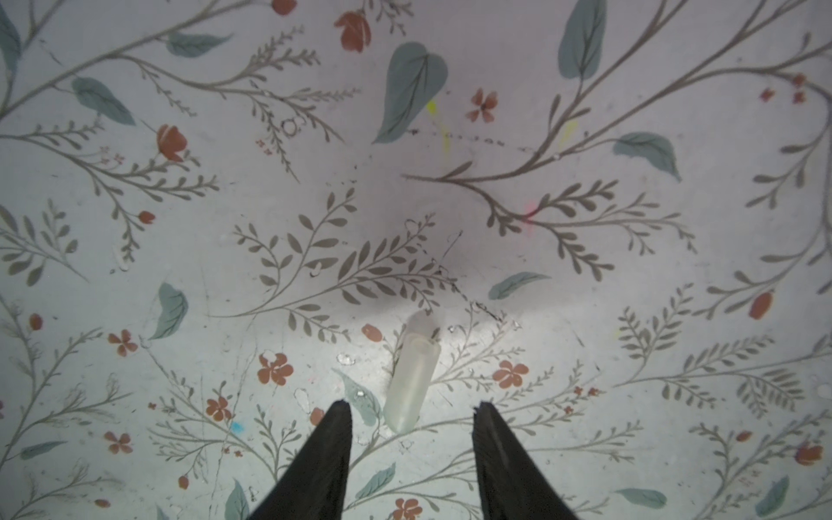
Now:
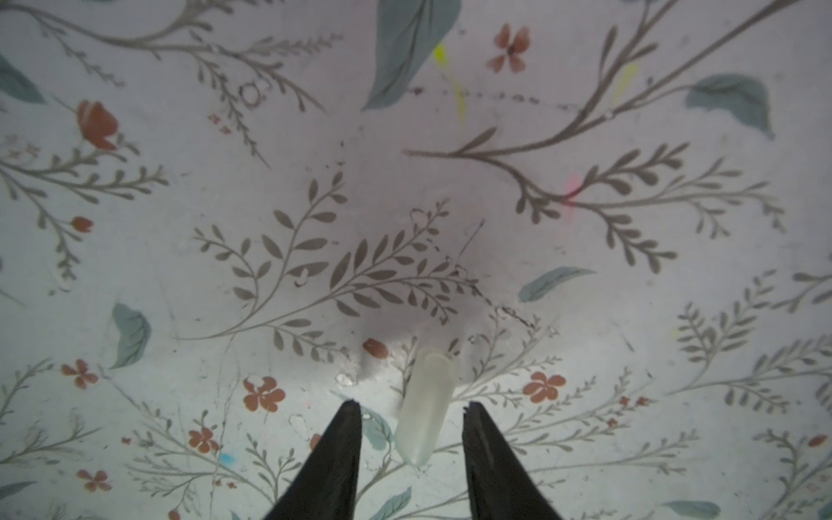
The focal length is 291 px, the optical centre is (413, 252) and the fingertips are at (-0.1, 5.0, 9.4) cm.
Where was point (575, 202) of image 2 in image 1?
[533, 220]
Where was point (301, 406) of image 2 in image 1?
[306, 381]
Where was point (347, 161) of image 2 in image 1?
[358, 180]
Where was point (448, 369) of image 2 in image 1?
[430, 354]
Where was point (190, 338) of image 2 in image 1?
[219, 316]
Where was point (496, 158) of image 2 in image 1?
[472, 184]
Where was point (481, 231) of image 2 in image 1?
[460, 240]
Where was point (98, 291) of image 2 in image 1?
[150, 272]
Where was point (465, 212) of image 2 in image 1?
[447, 224]
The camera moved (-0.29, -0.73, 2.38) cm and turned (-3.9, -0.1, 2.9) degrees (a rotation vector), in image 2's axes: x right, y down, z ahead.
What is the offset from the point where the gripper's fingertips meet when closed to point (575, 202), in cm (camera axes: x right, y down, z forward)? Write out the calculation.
Match in image 1: (533, 220)
Lens distortion: small
With the camera's turn undone = (533, 220) rotated by (3.9, 0.1, -2.9) degrees = (533, 194)
Disparity in x = 533 − 575 = -42 px
Pixels from centre = 533 − 413 = 120 px
Depth = (focal length × move right − pixels from centre × move ahead) ÷ disparity = (291 × (-0.29) − 120 × 2.38) ÷ (-42) = (-84.39 − 285.6) ÷ (-42) = -369.99 ÷ (-42) = 8.8 cm
Right of the camera = (x − centre x) × depth ÷ focal length = (575 − 413) × 8.8 ÷ 291 = 4.9 cm
Down from the camera = (y − centre y) × depth ÷ focal length = (202 − 252) × 8.8 ÷ 291 = -1.5 cm
From the fingertips = (right, down, depth) − fingertips = (4.9, -1.5, 8.8) − (-0.1, 5.0, 9.4) = (5.0, -6.5, -0.6) cm
If I closed now, would that point be between the fingertips? no
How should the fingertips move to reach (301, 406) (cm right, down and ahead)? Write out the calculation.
Match in image 1: (306, 381)
Lens distortion: small
With the camera's turn undone = (306, 381) rotated by (3.9, 0.1, -2.9) degrees = (316, 363)
Disparity in y = 363 − 406 = -43 px
Pixels from centre = 363 − 252 = 111 px
Depth = (focal length × move down − pixels from centre × move ahead) ÷ disparity = (291 × (-0.73) − 111 × 2.38) ÷ (-43) = (-212.43 − 264.18) ÷ (-43) = -476.61 ÷ (-43) = 11.1 cm
Right of the camera ≈ -4.3 cm
Down from the camera ≈ 5.5 cm
From the fingertips = (right, down, depth) − fingertips = (-4.3, 5.5, 11.1) − (-0.1, 5.0, 9.4) = (-4.2, 0.5, 1.7) cm
If I closed now, would that point be between the fingertips? maybe
